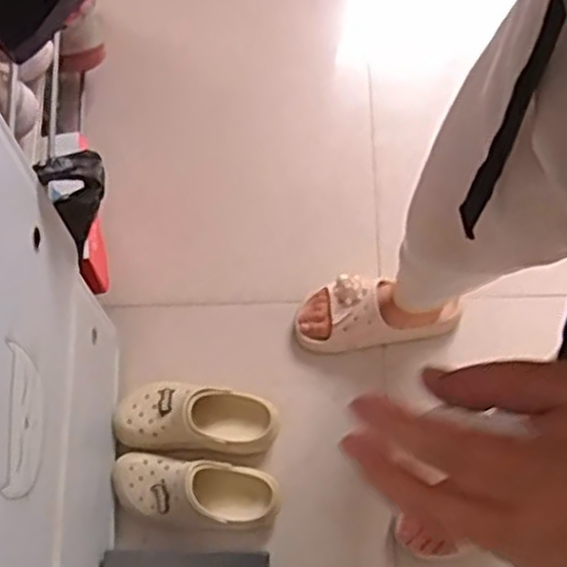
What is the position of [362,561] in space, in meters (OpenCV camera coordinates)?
(0.122, 0.425, 1.082)

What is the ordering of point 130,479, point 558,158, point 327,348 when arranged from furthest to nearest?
point 327,348, point 130,479, point 558,158

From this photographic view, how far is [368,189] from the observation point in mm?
1306

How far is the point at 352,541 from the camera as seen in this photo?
1.095 metres

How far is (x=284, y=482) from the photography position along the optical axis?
109.9cm

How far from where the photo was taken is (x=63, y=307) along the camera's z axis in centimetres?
78.0

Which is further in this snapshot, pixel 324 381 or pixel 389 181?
pixel 389 181

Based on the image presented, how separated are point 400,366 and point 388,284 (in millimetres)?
141

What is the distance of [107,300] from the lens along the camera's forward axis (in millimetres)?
1160

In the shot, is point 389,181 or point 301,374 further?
point 389,181

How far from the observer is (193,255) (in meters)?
1.221

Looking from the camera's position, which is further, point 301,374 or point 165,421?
point 301,374

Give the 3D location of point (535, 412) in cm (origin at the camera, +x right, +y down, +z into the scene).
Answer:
(8.5, 4.6, 25.9)

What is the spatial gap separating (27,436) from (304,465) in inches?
21.73

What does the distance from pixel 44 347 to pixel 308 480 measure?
1.763 feet

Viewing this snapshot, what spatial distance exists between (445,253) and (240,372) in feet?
1.589

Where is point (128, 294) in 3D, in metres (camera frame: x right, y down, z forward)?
(-0.250, 0.021, 1.177)

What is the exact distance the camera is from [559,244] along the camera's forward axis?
73.1 cm

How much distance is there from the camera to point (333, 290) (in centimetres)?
116.3

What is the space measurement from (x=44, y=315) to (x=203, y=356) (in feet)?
1.561

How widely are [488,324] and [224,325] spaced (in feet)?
1.334

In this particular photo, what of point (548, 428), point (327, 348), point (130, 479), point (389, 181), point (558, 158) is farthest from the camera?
point (389, 181)

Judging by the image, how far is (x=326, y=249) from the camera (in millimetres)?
1275
